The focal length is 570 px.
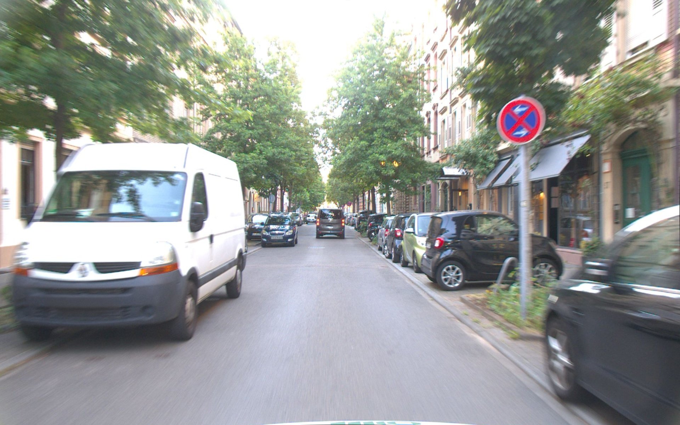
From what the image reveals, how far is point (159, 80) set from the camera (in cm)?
903

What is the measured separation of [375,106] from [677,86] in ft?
61.5

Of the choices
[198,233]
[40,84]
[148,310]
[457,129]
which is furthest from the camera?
[457,129]

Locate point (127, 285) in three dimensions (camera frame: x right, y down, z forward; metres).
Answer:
(-2.35, 0.78, 6.17)

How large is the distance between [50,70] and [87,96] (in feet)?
1.88

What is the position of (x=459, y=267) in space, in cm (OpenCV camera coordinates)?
(228, 111, 1144)

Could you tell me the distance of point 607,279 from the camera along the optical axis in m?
3.95

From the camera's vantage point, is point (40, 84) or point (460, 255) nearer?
point (40, 84)

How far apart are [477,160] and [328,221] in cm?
1517

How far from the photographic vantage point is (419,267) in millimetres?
15063

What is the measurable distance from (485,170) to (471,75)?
1419cm

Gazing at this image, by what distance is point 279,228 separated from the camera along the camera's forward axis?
27.5 metres

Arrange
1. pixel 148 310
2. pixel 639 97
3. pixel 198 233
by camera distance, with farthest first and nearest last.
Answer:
pixel 639 97, pixel 198 233, pixel 148 310

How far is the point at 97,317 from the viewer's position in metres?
6.18

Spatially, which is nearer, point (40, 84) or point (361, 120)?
point (40, 84)

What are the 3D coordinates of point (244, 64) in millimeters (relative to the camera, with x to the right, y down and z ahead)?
(-1809, -2473, 10259)

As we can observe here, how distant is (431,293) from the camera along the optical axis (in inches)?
448

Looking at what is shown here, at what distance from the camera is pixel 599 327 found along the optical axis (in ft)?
13.8

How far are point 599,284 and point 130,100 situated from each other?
7572 millimetres

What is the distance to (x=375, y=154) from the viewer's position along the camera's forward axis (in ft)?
88.5

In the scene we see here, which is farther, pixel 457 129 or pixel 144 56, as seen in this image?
pixel 457 129

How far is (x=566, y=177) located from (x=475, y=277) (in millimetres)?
7062

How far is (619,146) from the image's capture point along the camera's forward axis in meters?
13.5
